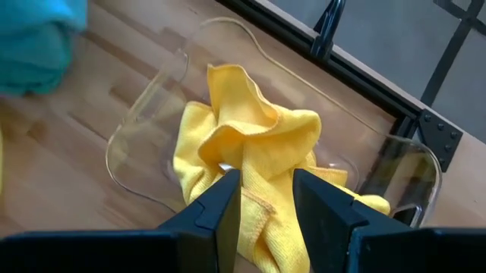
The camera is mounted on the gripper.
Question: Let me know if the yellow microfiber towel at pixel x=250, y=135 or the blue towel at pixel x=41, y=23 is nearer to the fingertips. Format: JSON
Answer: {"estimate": "yellow microfiber towel"}

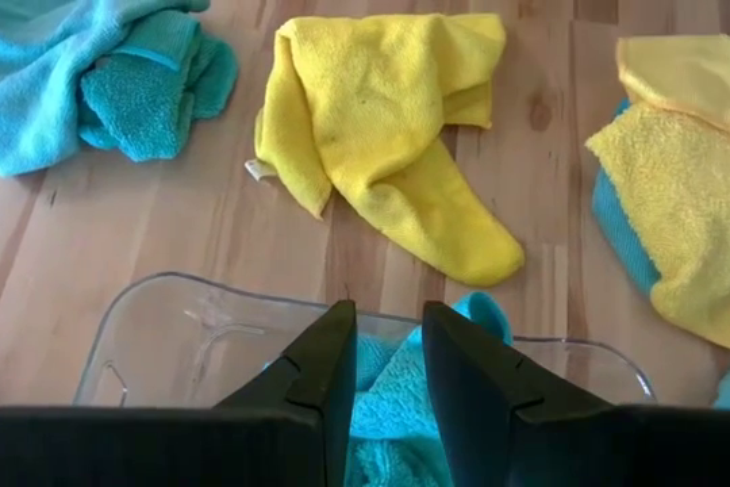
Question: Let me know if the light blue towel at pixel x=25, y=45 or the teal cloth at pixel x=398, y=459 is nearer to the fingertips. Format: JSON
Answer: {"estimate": "teal cloth"}

